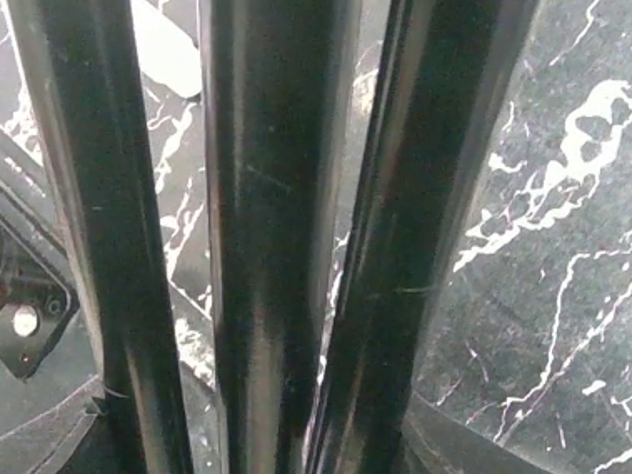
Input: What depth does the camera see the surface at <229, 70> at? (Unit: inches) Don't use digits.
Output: Three inches.
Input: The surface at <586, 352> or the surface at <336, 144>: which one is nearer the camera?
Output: The surface at <336, 144>.
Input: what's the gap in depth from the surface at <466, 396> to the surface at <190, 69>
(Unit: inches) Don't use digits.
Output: Four inches.
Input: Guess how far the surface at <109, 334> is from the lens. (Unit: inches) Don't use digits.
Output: Four inches.
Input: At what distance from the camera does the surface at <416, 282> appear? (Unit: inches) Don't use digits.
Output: Three inches.
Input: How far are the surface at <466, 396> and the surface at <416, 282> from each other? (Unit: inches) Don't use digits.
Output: Nine inches.
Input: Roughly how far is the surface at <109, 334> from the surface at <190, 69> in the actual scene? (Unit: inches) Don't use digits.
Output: Thirteen inches.
